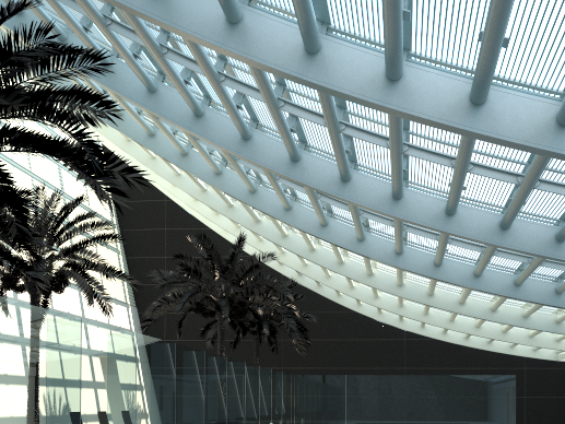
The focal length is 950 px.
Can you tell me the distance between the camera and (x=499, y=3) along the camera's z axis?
8137 millimetres

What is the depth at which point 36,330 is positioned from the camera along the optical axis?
12.0m

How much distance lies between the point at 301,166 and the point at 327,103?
4.41 m

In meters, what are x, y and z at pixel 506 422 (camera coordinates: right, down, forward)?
(9.25, 8.57, 38.26)

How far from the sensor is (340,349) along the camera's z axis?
41.0m

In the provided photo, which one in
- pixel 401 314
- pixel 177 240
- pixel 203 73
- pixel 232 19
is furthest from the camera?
pixel 177 240

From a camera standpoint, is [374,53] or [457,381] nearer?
[374,53]

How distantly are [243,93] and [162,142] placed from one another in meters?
9.83

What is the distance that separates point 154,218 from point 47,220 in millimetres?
20042

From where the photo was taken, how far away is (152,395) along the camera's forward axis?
17.3 m

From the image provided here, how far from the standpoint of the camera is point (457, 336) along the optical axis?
131 ft

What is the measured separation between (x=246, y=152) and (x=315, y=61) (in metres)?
6.37

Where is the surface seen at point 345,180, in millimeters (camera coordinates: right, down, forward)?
(1103, -518, 16894)

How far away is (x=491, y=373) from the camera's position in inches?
1574

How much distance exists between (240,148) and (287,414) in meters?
22.0

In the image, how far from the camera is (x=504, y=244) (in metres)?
16.4

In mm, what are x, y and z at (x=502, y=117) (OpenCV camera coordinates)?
(2380, -1002, 10612)

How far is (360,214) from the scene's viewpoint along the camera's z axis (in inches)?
787

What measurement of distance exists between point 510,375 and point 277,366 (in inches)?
395

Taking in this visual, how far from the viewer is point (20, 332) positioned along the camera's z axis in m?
11.5

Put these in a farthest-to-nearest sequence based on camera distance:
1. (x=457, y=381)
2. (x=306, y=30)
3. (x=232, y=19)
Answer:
1. (x=457, y=381)
2. (x=232, y=19)
3. (x=306, y=30)

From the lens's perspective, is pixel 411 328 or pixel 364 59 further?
pixel 411 328
